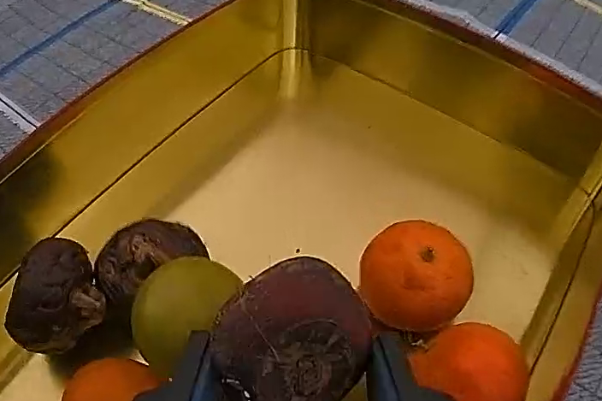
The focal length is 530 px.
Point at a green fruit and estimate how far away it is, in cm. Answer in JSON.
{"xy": [177, 309], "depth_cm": 13.7}
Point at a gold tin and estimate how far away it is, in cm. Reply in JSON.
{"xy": [431, 43], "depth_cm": 21.6}
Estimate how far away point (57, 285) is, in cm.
14.2
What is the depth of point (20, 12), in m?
0.30
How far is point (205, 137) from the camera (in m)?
0.23
